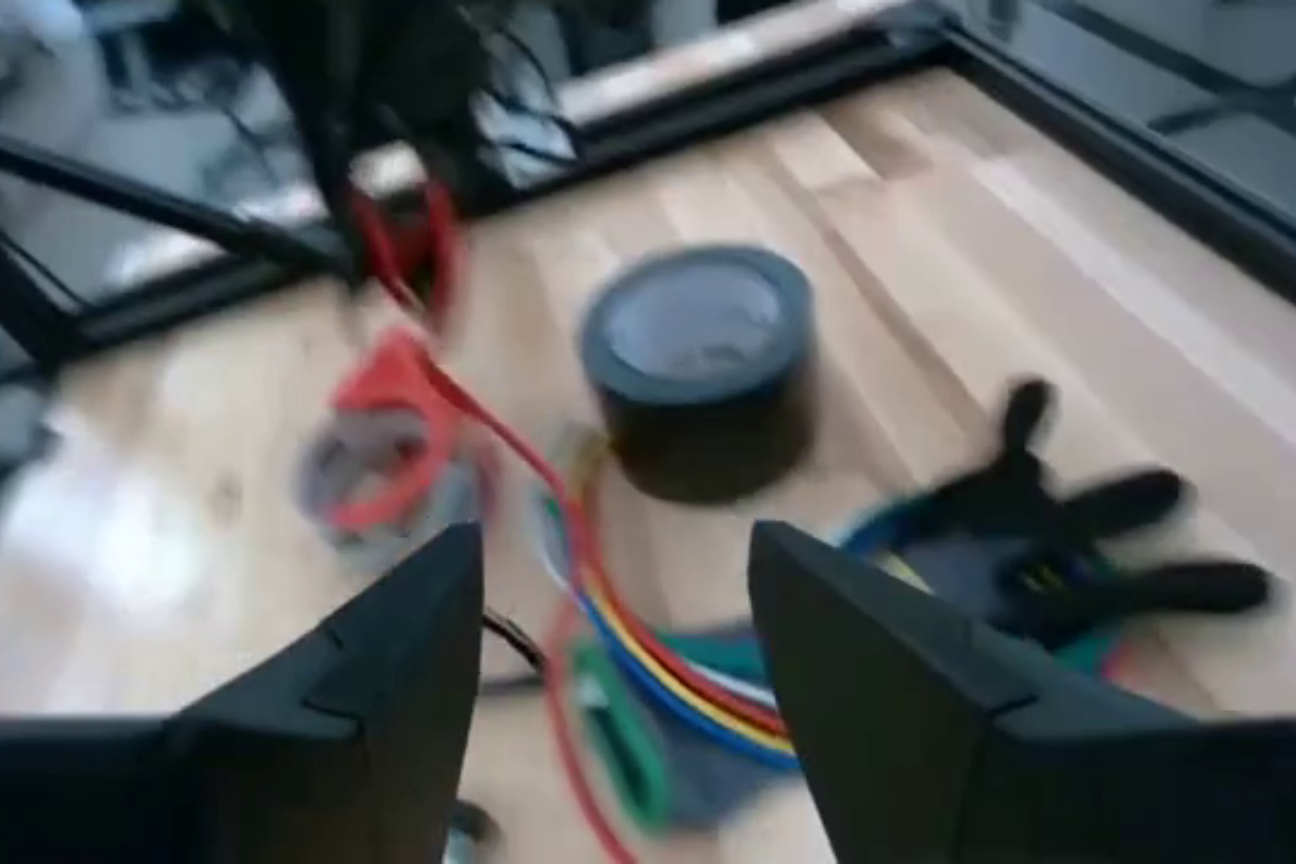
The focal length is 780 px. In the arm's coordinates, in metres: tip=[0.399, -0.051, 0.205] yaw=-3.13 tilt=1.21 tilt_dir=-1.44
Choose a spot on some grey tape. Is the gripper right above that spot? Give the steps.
Grey tape: pixel (699, 361)
Going straight down, the gripper lands: below the picture
Error right in the picture: about 0.020 m
Error up in the picture: about 0.192 m
Picture right, in the arm's axes = (cos(yaw), sin(yaw)) = (cos(-3.13), sin(-3.13)) = (-1.000, -0.012)
Picture up, in the arm's axes = (-sin(yaw), cos(yaw)) = (0.012, -1.000)
Move = error right * picture right + error up * picture up = 0.020 * (-1.000, -0.012) + 0.192 * (0.012, -1.000) = (-0.018, -0.192) m
Target = tip + move = (0.399, -0.051) + (-0.018, -0.192) = (0.381, -0.243) m
Length of the move = sqrt((-0.018)^2 + (-0.192)^2) = 0.193 m
Lined up (within 0.02 m)? 0.193 >= 0.02, so no
